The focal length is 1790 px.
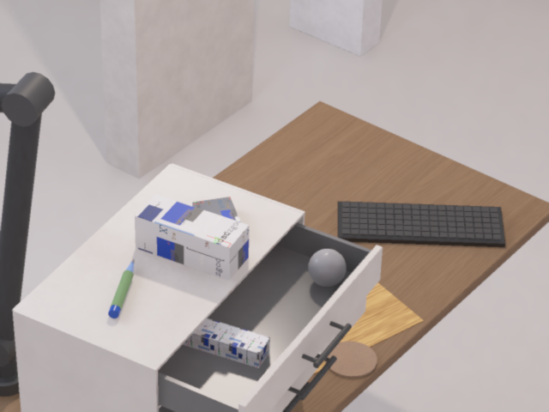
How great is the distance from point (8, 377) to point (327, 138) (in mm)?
1073

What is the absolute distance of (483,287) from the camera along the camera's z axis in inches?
200.73

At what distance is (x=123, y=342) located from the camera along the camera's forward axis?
2.909 meters

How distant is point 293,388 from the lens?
3.013m

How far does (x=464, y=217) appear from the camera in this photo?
3.882 meters

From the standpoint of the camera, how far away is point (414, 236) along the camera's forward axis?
382.2cm

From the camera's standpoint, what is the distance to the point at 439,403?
185.38 inches

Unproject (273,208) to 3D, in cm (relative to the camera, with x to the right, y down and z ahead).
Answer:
(-0.2, 0.4, 320.6)

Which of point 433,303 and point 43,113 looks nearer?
point 433,303

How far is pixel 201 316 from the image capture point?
2964mm

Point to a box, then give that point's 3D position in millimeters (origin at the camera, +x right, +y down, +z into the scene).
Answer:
(192, 237), at (-138, 53, 3024)

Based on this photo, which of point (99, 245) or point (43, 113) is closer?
point (99, 245)

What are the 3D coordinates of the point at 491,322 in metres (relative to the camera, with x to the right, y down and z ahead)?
(0.605, 0.323, 4.977)

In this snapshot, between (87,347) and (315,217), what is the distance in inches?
42.29

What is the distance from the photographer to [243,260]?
307.0 centimetres

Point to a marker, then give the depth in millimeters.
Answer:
(121, 292), 2981 millimeters

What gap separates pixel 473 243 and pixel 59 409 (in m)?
1.138

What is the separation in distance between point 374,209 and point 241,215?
29.93 inches

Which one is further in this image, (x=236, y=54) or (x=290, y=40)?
(x=290, y=40)
